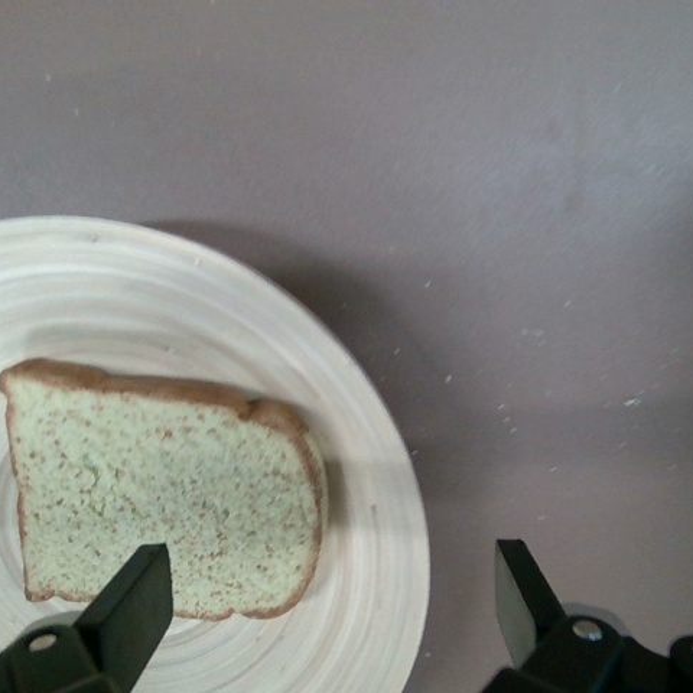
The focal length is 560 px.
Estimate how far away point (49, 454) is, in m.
0.24
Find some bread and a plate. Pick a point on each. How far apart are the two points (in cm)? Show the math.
Bread: pixel (127, 461), depth ~ 23.8 cm
Plate: pixel (111, 295), depth ~ 22.8 cm
Difference in the image plane ~ 7.0 cm
Depth difference = 23.8 - 22.8 = 1.0 cm
Distance = sqrt(difference in the image plane**2 + depth difference**2) = sqrt(7.0**2 + 1.0**2) = 7.1 cm
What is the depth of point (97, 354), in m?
0.24
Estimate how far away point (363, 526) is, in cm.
23.8
